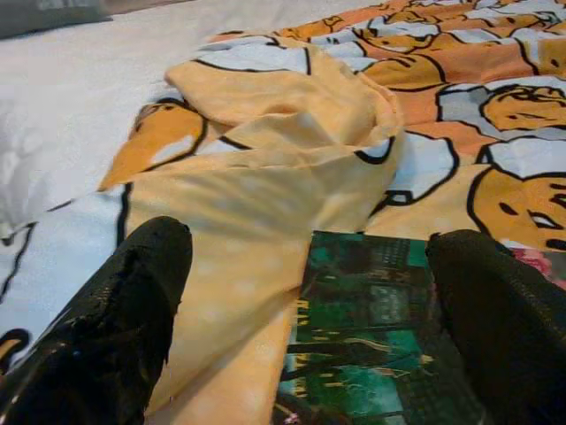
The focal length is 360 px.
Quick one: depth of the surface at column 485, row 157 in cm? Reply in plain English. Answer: The estimated depth of the surface at column 485, row 157 from the camera is 32.1 cm.
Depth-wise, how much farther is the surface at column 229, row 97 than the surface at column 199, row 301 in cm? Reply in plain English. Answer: The depth gap between the surface at column 199, row 301 and the farther surface at column 229, row 97 is 14.8 cm.
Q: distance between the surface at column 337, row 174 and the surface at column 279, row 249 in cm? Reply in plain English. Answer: From the surface at column 337, row 174 to the surface at column 279, row 249 it is 7.2 cm.
